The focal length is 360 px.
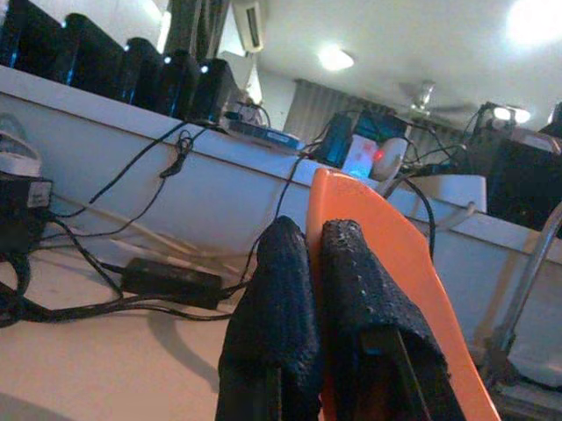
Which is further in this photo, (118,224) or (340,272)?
(118,224)

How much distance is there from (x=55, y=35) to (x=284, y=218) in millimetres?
659

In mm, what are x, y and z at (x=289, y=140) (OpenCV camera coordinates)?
(7, -98, 466)

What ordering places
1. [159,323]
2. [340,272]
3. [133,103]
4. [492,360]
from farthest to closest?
[133,103] > [492,360] > [159,323] > [340,272]

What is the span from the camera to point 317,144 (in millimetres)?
600

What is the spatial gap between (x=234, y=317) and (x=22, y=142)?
59.0cm

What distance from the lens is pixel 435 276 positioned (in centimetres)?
21.5

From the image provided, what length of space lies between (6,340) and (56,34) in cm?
48.4

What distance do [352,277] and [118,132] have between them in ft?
1.767

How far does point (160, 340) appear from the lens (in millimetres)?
388

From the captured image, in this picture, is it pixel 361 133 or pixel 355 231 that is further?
pixel 361 133

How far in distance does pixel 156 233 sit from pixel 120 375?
0.250 m

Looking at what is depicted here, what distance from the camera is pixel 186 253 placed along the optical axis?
528 mm

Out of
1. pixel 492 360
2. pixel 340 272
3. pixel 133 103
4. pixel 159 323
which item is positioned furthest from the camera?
pixel 133 103

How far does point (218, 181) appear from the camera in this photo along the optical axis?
529 mm

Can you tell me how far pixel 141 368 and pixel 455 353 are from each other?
278 millimetres

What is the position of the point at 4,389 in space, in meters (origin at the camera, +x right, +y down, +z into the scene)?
(-0.210, 0.132, 0.264)

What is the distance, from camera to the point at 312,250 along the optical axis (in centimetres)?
8.9

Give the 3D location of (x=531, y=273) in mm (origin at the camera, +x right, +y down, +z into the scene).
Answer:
(353, 83, 496)

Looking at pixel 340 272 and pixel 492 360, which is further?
pixel 492 360

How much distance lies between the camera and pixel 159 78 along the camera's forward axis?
57.0 centimetres

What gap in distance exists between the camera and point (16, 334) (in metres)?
0.325

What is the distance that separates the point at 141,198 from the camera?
53.0cm
